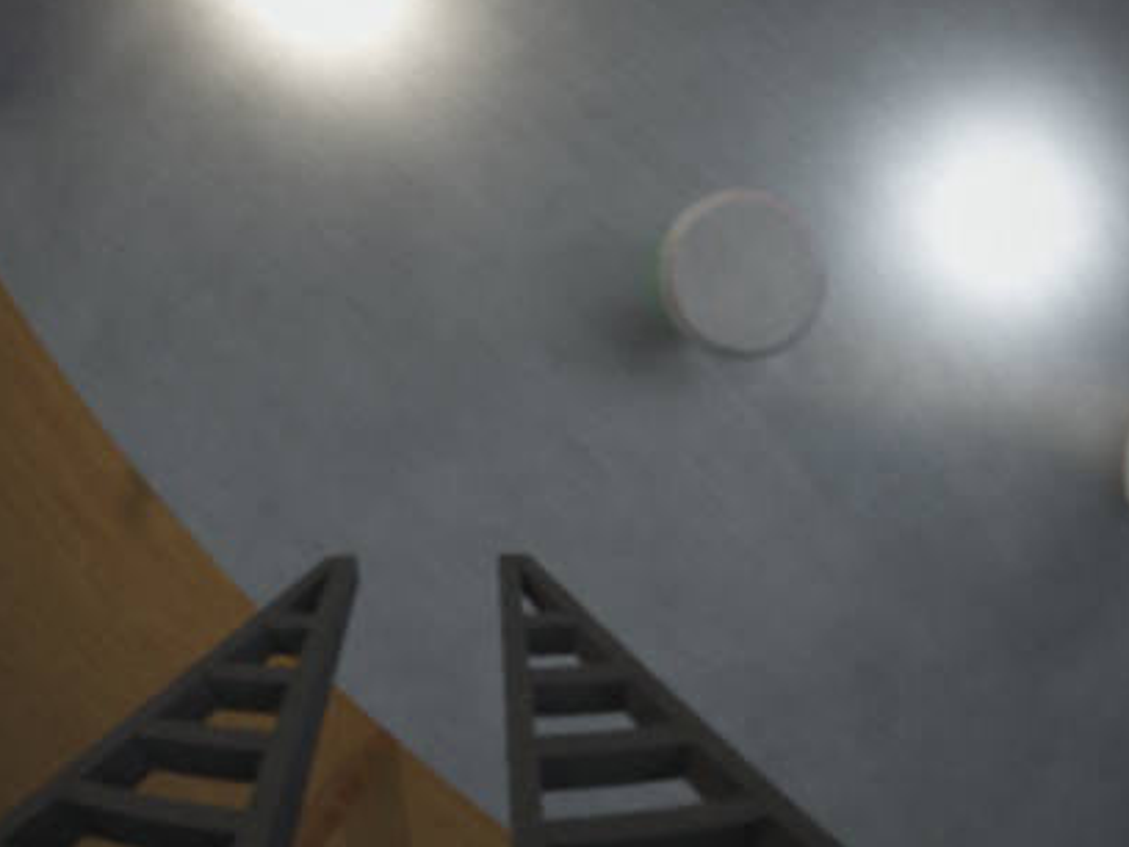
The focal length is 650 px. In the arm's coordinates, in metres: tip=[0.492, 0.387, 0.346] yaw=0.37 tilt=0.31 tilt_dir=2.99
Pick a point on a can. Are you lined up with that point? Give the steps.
Can: at (742, 275)
Where the gripper would land: (597, 371)
Gap right in the image ≈ 0.058 m
Gap up in the image ≈ 0.046 m
Image right, in the arm's axes = (cos(yaw), sin(yaw)) = (cos(0.37), sin(0.37)) = (0.932, 0.362)
Image up, in the arm's axes = (-sin(yaw), cos(yaw)) = (-0.362, 0.932)
Move = gap right · image right + gap up · image up = 0.058 · (0.932, 0.362) + 0.046 · (-0.362, 0.932) = (0.037, 0.064) m
Goal = tip + move = (0.492, 0.387) + (0.037, 0.064) = (0.529, 0.451) m
Length of the move = √(0.037² + 0.064²) = 0.074 m
Lined up (within 0.02 m)? 0.074 ≥ 0.02, so no
